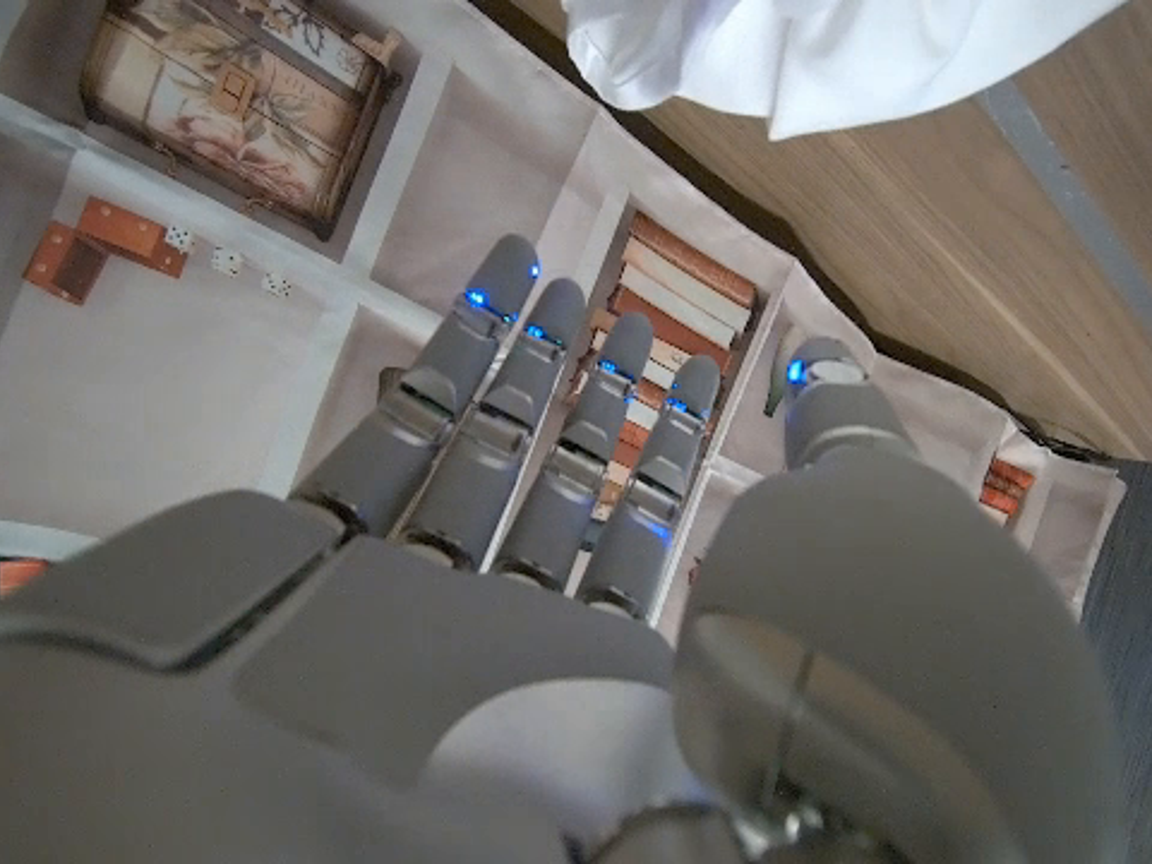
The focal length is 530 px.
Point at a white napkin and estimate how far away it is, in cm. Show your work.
Position in the image: (819, 63)
Opposite edges: (579, 69), (1021, 69)
Apparent size = 1021 - 579 = 442 px
Physical size ≈ 15.6 cm
Depth = focal length * physical size / apparent size = 530 * 15.6 / 442 = 18.7 cm
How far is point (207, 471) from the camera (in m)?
0.339
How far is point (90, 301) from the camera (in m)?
0.301
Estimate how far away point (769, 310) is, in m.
0.485
